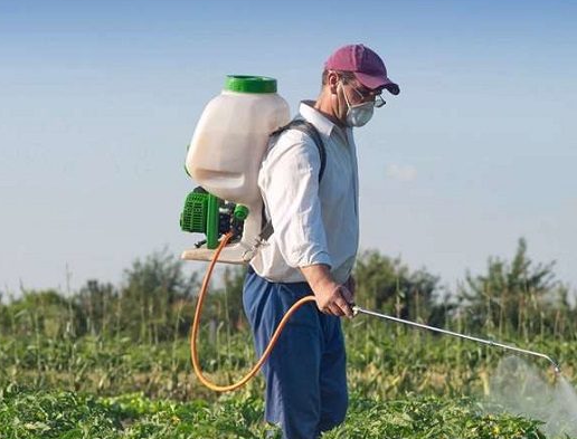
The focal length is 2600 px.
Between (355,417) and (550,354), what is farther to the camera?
(550,354)

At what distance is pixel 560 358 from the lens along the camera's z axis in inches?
787

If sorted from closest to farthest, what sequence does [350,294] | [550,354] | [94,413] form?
1. [350,294]
2. [94,413]
3. [550,354]

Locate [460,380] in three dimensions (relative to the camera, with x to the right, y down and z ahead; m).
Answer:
(1.22, 1.15, 18.54)

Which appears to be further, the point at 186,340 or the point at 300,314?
the point at 186,340

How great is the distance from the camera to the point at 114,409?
15427 millimetres

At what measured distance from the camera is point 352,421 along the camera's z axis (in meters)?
9.53

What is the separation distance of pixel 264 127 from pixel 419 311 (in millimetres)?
13311

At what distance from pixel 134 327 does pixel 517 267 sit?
3.87 meters

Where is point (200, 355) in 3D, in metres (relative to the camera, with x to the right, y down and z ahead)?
(-0.68, 1.05, 20.05)

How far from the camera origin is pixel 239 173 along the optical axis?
409 inches

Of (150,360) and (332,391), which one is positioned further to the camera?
(150,360)

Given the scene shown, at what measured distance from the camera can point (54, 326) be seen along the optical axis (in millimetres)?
22087

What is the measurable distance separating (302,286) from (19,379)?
9135 millimetres

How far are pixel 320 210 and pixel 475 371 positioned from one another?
9481 mm

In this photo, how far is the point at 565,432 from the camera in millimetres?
10178

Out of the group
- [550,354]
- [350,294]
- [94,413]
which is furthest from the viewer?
[550,354]

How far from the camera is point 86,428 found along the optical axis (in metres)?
9.89

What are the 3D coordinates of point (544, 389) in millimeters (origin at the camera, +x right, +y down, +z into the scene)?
(1630, 1084, 16584)

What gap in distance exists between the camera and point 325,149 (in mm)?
10165

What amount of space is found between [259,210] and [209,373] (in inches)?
362

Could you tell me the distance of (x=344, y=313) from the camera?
9.44 metres

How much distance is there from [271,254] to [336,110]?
2.09 ft
